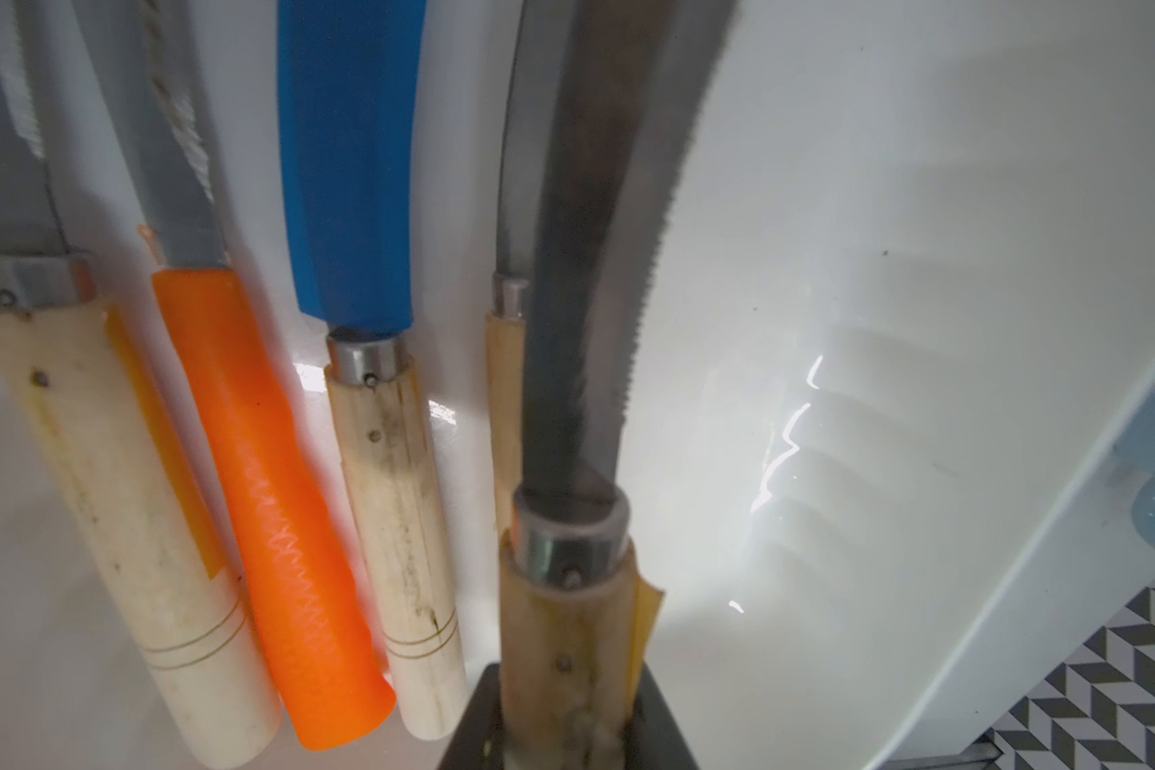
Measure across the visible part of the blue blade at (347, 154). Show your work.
Actual span ~ 2.5 cm
Edge pixels: (281, 153), (409, 155)
Apparent span = sqrt((409 - 281)**2 + (155 - 153)**2) = 128 px
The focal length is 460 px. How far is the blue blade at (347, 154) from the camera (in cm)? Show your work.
Depth = focal length * actual span / apparent span = 460 * 2.5 / 128 = 9.0 cm
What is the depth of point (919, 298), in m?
0.132
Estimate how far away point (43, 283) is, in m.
0.086
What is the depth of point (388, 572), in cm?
12.5
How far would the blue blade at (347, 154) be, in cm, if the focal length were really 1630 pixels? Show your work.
Depth = focal length * actual span / apparent span = 1630 * 2.5 / 128 = 31.8 cm
